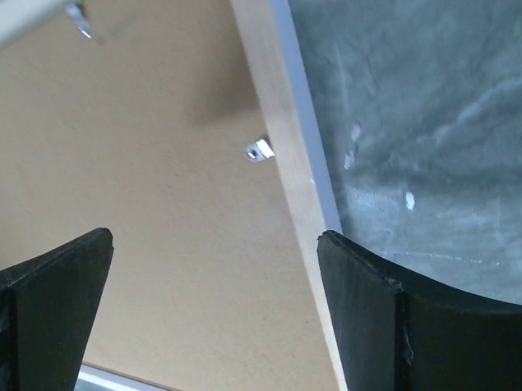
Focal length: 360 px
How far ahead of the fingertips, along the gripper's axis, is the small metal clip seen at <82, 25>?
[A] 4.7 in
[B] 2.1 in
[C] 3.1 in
A
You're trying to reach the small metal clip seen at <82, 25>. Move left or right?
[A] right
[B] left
B
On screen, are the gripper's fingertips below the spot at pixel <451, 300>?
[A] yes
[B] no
B
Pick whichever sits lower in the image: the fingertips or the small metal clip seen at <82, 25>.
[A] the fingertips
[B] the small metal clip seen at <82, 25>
A
